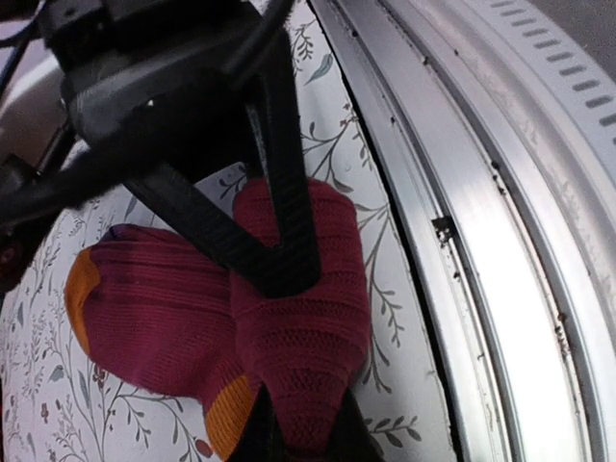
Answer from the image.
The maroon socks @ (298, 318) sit 3.3 in from the camera.
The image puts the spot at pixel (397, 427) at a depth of 3.7 in.
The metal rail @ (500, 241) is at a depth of 4.0 in.
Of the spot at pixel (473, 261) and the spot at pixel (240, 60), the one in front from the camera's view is the spot at pixel (240, 60).
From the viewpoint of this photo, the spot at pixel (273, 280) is 3.4 in away.
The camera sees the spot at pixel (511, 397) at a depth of 3.2 in.
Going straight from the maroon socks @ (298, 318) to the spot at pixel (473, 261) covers 2.5 in.
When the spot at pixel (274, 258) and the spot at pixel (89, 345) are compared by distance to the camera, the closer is the spot at pixel (274, 258).
